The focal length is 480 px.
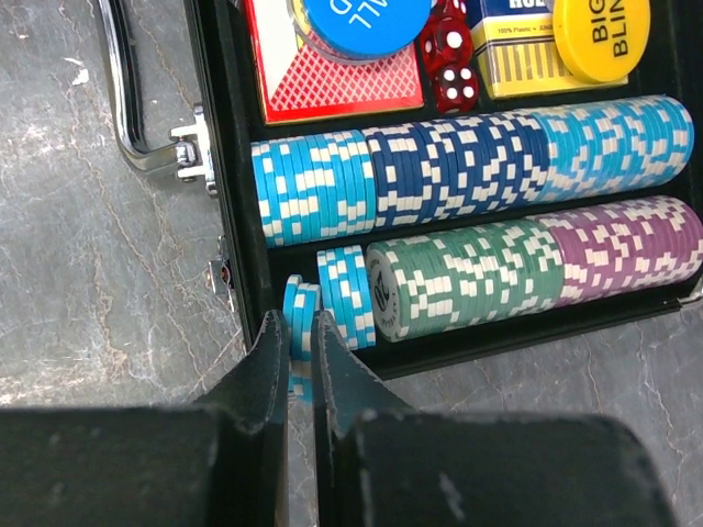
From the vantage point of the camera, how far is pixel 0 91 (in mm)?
176

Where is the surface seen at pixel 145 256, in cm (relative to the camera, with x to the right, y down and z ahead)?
(-8.6, -0.3, 19.2)

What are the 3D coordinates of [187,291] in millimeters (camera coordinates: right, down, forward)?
(-70, 12, 196)

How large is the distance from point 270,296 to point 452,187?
0.254 feet

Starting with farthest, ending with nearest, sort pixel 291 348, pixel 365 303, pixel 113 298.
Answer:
pixel 113 298 → pixel 365 303 → pixel 291 348

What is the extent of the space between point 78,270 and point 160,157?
0.061 metres

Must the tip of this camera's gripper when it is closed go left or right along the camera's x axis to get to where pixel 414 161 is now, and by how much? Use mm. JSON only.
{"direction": "right", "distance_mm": 37}

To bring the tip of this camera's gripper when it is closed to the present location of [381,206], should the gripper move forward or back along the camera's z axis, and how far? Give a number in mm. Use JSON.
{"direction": "forward", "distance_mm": 24}

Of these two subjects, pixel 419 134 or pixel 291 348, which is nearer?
pixel 291 348

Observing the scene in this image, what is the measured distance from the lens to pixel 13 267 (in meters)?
0.178

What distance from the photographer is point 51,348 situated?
182mm

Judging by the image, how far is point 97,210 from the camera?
0.186 m

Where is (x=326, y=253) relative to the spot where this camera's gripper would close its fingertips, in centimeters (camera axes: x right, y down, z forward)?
(0.6, -2.1, 2.5)

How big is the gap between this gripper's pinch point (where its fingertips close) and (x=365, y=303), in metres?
0.028

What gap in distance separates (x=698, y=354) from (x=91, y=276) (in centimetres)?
30.5

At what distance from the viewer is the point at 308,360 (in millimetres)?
99

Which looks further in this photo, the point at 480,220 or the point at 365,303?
the point at 480,220

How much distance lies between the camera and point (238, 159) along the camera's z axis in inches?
6.43

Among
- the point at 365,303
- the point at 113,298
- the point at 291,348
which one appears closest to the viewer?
the point at 291,348

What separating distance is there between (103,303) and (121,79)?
0.297ft

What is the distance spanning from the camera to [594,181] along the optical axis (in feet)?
0.653

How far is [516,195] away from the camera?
191 millimetres

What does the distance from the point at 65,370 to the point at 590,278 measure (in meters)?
0.213

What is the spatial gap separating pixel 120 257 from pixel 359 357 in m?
0.106

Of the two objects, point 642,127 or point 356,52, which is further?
point 642,127

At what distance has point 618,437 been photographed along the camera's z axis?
0.113 feet

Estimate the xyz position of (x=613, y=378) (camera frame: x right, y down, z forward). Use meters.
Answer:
(0.133, 0.059, 0.255)
